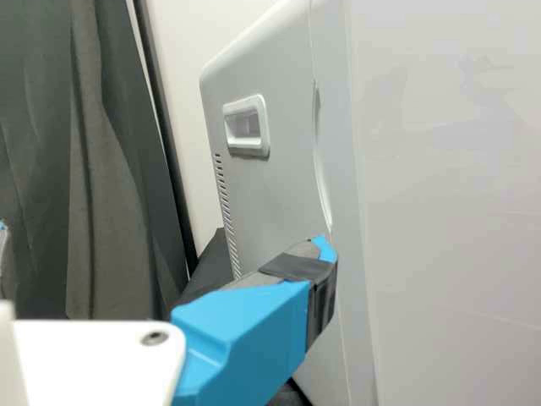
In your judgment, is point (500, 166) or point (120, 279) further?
point (120, 279)

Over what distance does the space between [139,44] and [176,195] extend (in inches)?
15.12

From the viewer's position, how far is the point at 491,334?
239mm

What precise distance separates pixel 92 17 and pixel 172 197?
17.33 inches

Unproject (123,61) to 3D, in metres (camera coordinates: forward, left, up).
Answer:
(0.866, 0.328, 0.324)

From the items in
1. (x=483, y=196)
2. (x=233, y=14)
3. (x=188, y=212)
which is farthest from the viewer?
(x=188, y=212)

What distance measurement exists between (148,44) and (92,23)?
13.8 cm

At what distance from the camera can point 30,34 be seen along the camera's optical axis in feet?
2.619

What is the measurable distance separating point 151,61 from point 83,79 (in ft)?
0.591

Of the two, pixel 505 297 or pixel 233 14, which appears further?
pixel 233 14

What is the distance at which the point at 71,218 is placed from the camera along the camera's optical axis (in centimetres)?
85.3

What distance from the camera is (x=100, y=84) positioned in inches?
33.28

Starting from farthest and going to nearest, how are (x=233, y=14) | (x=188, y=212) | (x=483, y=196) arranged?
(x=188, y=212)
(x=233, y=14)
(x=483, y=196)

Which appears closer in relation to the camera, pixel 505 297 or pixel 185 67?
pixel 505 297

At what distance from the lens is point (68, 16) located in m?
0.825

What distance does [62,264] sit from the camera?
2.957ft

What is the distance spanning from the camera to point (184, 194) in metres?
1.028

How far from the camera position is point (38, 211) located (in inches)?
33.75

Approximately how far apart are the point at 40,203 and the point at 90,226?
0.115 meters

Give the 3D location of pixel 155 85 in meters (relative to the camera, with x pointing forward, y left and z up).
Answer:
(0.950, 0.283, 0.298)

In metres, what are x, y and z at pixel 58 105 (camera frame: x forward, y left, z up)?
(0.843, 0.461, 0.218)

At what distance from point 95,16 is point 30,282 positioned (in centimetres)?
60.9

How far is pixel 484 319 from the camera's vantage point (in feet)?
0.766
